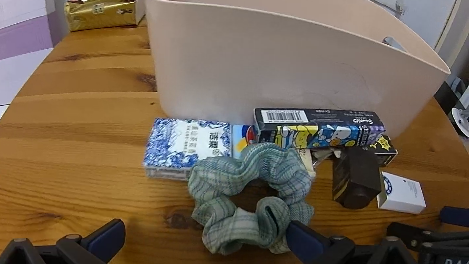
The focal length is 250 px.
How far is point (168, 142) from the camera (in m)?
0.180
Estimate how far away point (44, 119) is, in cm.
22.1
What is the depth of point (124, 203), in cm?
17.4
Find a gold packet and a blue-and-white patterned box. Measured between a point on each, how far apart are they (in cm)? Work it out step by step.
Gold packet: at (104, 4), depth ~ 31.4 cm
Blue-and-white patterned box: at (177, 143), depth ~ 18.0 cm
Offset across the image ~ 28.6 cm
Depth offset = 31.4 - 18.0 = 13.4 cm
Straight-line distance = sqrt(offset across the image**2 + depth offset**2) = sqrt(28.6**2 + 13.4**2) = 31.6 cm
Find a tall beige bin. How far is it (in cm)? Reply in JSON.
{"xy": [239, 39], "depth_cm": 13.4}
